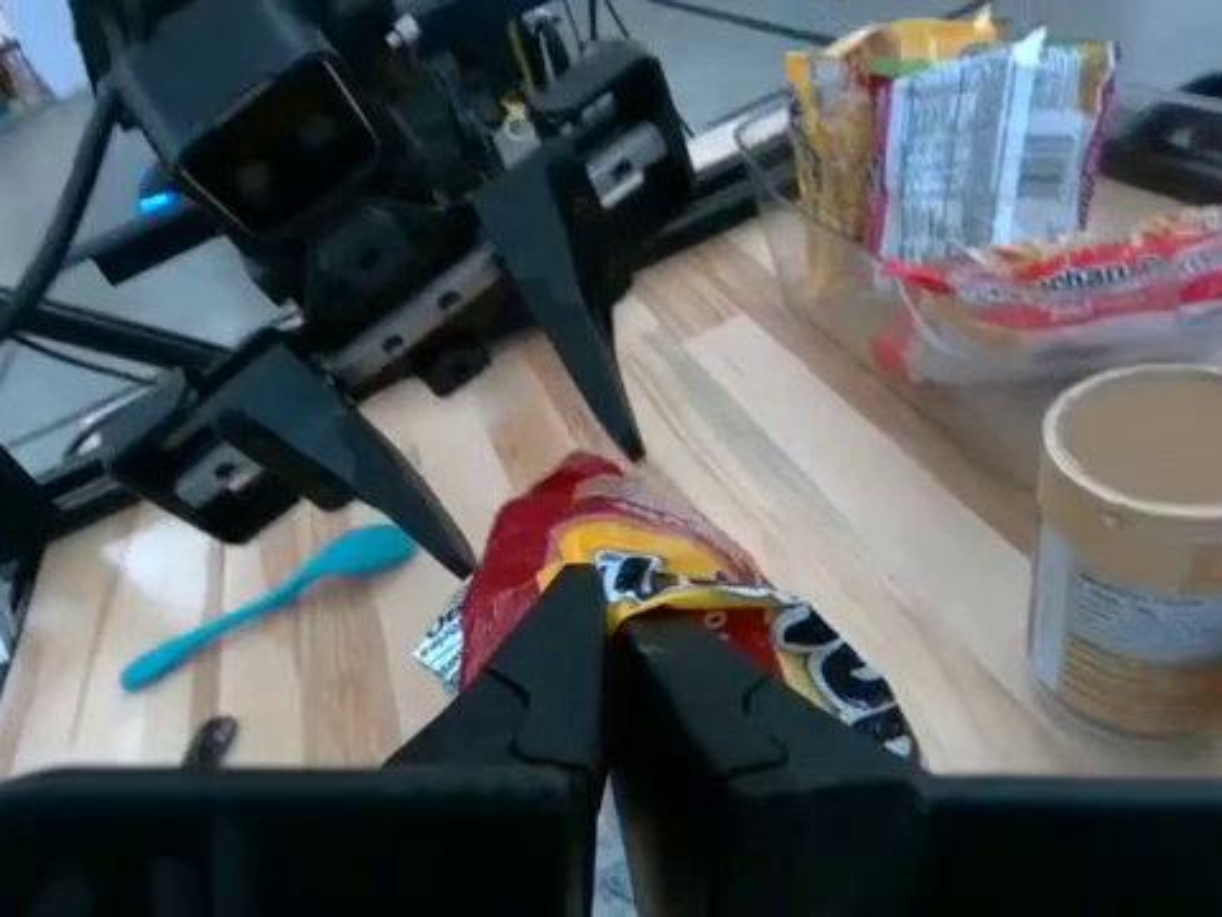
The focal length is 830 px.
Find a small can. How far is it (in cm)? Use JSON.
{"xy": [1182, 457], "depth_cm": 22.4}
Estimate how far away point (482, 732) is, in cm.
6.3
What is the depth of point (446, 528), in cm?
18.9
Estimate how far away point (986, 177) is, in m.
0.407
